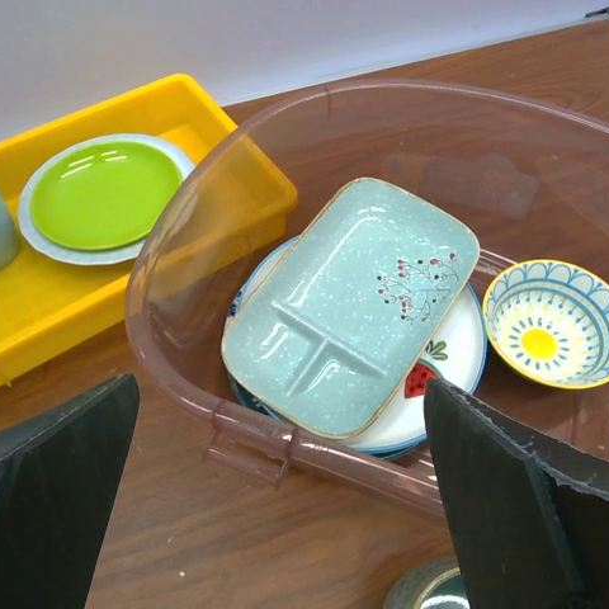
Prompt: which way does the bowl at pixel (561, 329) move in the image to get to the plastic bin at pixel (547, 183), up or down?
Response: up

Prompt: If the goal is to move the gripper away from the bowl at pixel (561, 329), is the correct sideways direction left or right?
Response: left

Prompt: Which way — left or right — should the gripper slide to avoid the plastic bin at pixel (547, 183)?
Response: left

